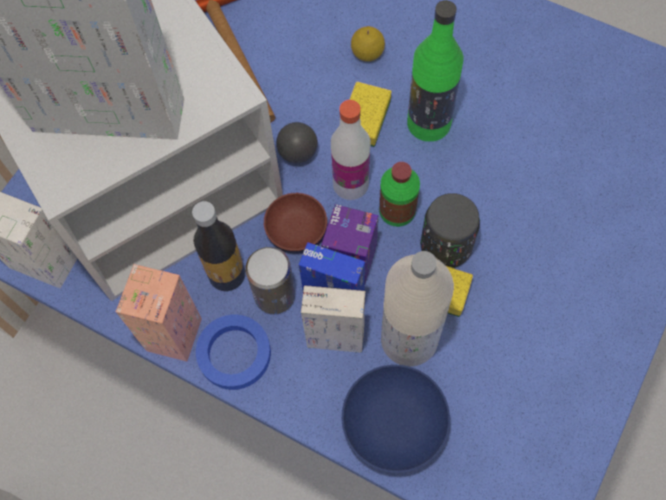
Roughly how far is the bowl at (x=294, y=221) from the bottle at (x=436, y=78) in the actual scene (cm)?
32 cm.
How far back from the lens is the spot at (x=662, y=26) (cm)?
250 cm.
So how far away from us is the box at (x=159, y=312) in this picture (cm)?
116 cm.
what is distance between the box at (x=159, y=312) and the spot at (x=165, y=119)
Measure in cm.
26 cm.
